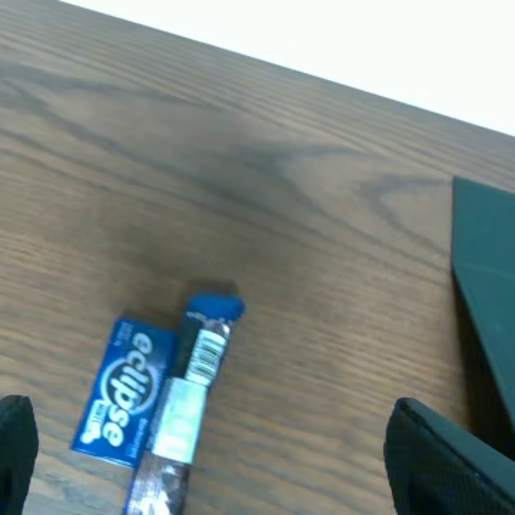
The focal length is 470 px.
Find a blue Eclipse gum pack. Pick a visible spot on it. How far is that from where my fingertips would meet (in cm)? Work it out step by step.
Where the fingertips would meet: pixel (203, 422), depth ≈ 9.5 cm
Blue Eclipse gum pack: pixel (113, 428), depth ≈ 24.9 cm
Forward = object depth − fingertip depth = 24.9 − 9.5 = 15.4 cm
Right of the fingertips ≈ -5.0 cm
Down from the fingertips ≈ 5.8 cm
Total distance = √(forward² + right² + down²) = √(15.4² + (-5.0)² + 5.8²) = 17.2 cm
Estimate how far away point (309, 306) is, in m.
0.32
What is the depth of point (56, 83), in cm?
35.5
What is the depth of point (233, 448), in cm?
27.6
